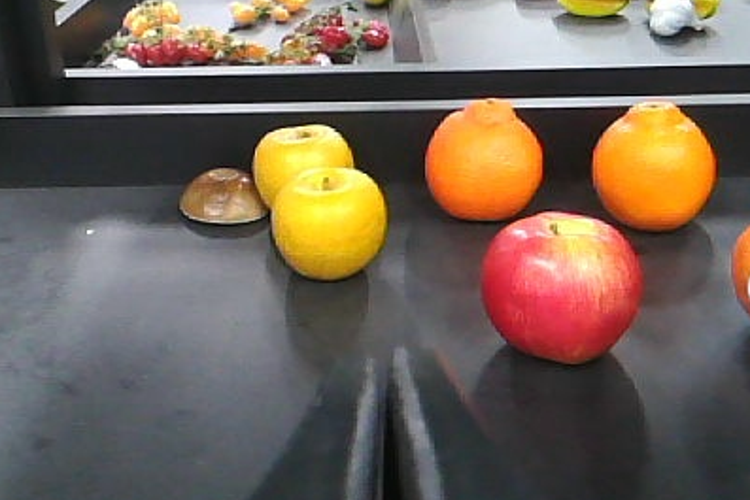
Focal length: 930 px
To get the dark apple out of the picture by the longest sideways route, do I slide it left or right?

left

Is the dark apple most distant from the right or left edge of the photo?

left

